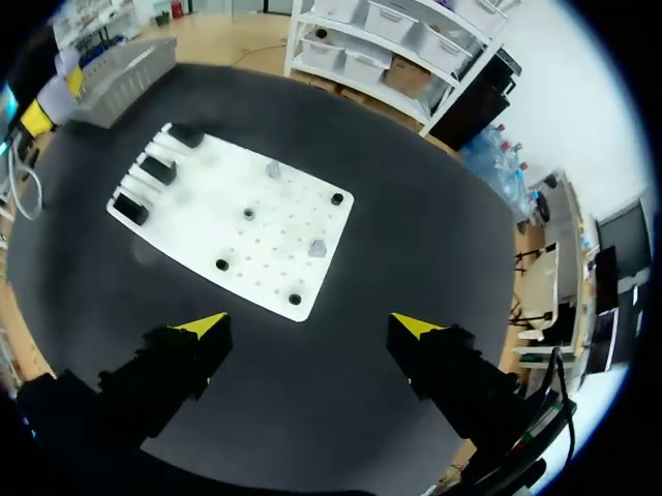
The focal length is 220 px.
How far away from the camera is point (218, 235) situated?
216 mm

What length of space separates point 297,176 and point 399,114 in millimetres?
1645

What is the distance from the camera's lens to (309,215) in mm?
242

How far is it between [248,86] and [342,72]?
1351mm

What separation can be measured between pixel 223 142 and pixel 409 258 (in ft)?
0.93

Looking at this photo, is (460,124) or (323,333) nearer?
(323,333)

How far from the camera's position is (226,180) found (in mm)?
233

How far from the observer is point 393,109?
56.46 inches

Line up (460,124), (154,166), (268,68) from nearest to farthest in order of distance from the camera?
(154,166) → (460,124) → (268,68)

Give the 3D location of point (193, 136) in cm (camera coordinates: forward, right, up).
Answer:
(21.3, -15.0, 12.7)

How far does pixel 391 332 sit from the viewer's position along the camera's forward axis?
96mm

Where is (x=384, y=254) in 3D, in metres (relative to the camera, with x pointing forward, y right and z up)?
(0.256, 0.080, -0.017)

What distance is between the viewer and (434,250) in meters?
0.27

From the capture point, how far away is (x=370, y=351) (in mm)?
222

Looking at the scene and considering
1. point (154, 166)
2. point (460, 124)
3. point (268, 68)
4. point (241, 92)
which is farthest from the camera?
point (268, 68)

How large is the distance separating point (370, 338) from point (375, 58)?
157.6 cm

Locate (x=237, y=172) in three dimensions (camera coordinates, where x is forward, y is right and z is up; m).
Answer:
(0.239, -0.095, 0.082)

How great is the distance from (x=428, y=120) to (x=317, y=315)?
1651mm

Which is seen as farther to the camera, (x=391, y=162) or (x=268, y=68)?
(x=268, y=68)

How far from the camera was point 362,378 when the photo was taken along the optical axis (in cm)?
21.2

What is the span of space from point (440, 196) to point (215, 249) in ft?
1.06

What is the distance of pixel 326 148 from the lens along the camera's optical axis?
0.28 m

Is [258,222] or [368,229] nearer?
[258,222]
